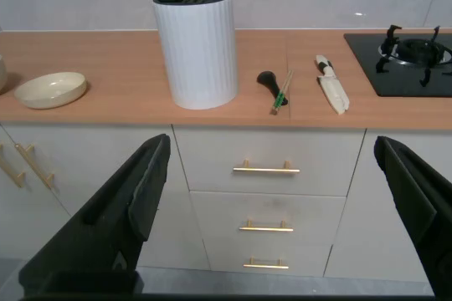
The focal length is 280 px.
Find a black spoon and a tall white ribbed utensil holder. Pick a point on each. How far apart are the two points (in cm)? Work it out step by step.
Black spoon: at (273, 82), depth ≈ 58.1 cm
Tall white ribbed utensil holder: at (197, 51), depth ≈ 46.4 cm
Offset in the image plane ≈ 13.9 cm
Depth offset = 58.1 - 46.4 = 11.7 cm
Straight-line distance = √(offset in the image plane² + depth offset²) = √(13.9² + 11.7²) = 18.2 cm
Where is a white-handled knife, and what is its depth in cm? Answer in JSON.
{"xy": [331, 84], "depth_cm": 58.0}
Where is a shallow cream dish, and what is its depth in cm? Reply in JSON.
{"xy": [49, 89], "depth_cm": 61.2}
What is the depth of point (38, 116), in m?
0.530
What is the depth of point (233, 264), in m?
0.914
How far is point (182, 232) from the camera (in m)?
0.807
